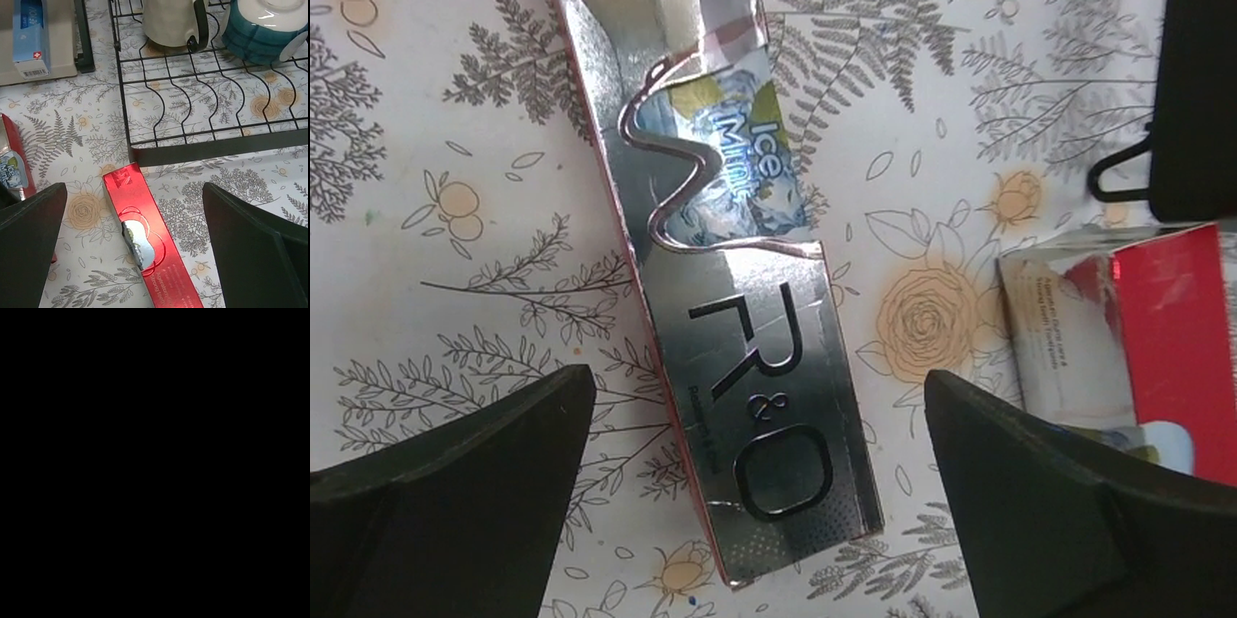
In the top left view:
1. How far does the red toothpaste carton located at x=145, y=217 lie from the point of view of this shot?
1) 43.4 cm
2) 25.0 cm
2)
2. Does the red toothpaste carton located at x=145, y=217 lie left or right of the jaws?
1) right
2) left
1)
